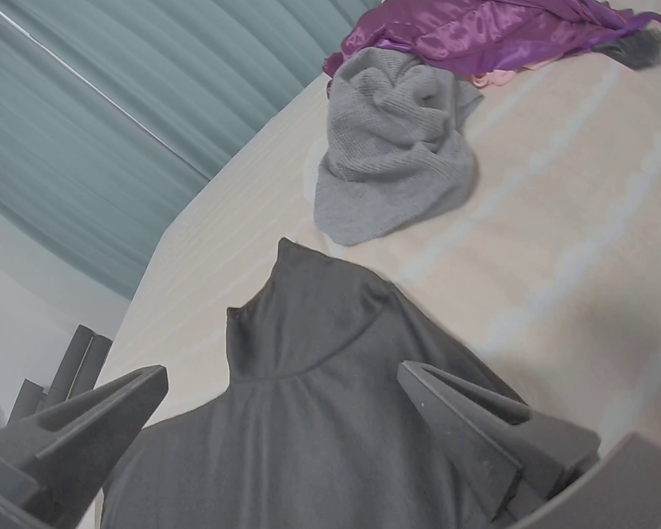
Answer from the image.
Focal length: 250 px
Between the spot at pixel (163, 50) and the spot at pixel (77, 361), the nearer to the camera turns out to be the spot at pixel (163, 50).
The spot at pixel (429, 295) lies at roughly 178 mm from the camera.
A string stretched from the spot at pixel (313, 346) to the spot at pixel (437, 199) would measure 152 mm.
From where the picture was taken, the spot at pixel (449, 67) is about 224 mm away.
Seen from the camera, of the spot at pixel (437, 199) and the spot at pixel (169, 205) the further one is the spot at pixel (169, 205).
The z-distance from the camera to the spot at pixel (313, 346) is 208 mm.
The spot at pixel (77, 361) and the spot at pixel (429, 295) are 2450 mm apart.
